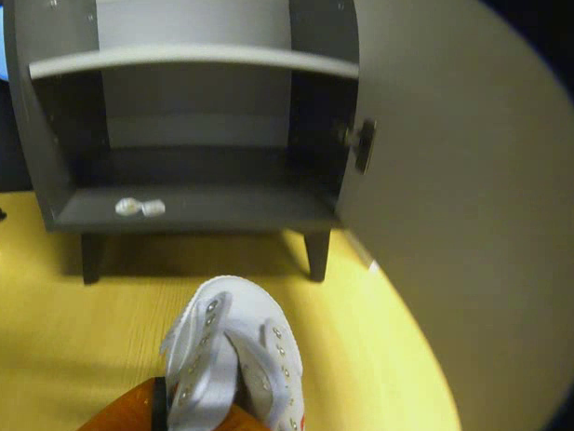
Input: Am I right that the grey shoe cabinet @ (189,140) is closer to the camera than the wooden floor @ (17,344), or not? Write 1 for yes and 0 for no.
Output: 0
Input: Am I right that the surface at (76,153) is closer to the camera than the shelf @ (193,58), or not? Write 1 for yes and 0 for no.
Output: 0
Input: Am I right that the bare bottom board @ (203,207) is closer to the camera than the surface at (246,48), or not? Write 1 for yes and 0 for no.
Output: 0
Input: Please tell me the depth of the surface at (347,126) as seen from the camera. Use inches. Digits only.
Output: 12.7
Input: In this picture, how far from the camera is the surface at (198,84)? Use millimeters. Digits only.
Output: 471
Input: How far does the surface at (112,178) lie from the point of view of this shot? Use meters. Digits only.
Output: 0.368
